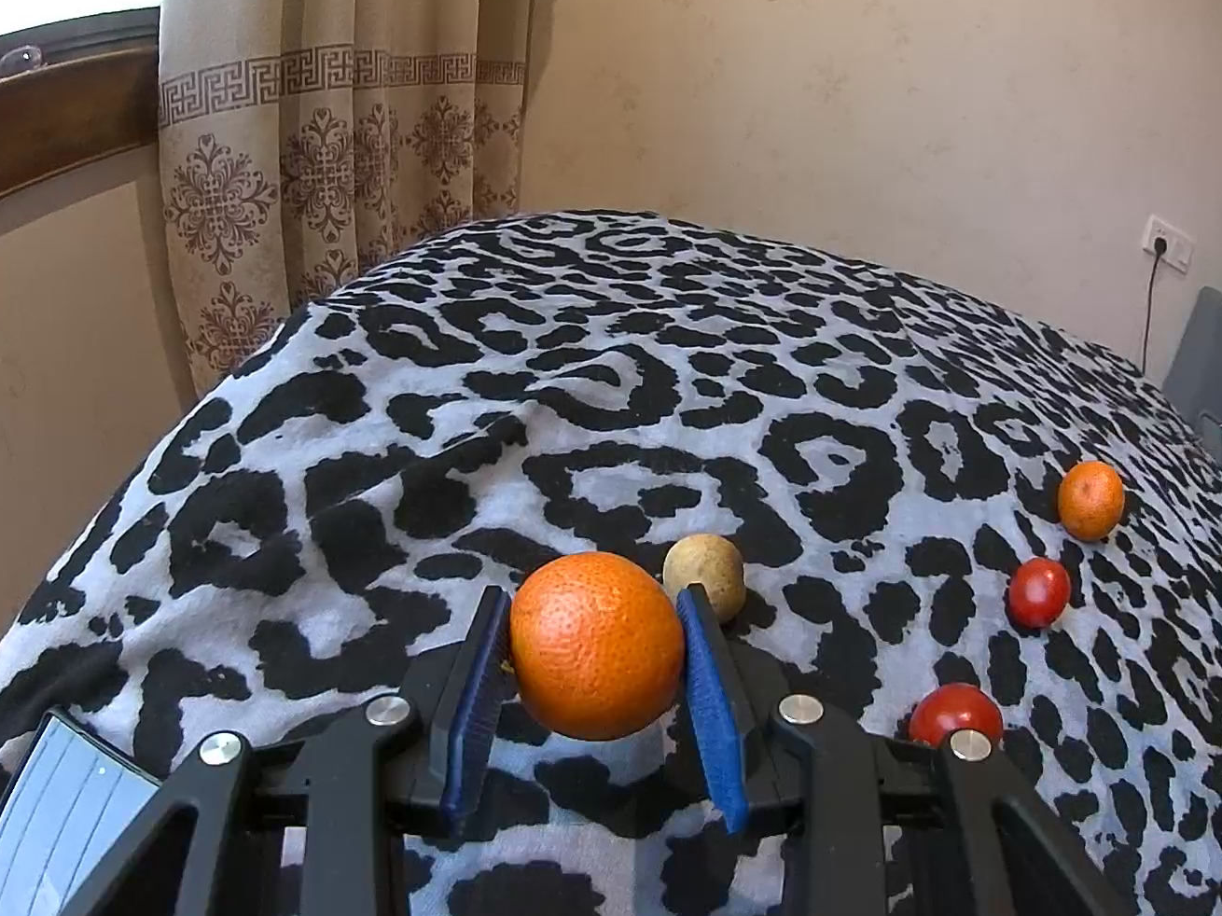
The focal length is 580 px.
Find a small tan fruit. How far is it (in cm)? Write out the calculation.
Pixel: (705, 561)
Opposite edges: (668, 554), (746, 592)
Size in pixels = √((746 − 668)² + (592 − 554)²) = 87 px
Actual size ≈ 2.6 cm
Distance = focal length × actual size ÷ size in pixels = 580 × 2.6 ÷ 87 = 17.3 cm
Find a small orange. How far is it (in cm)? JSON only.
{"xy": [597, 631], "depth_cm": 10.1}
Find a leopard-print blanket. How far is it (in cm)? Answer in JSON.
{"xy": [524, 392], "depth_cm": 24.3}
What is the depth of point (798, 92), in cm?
92.1
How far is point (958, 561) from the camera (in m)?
0.199
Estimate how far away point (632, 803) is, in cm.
12.4
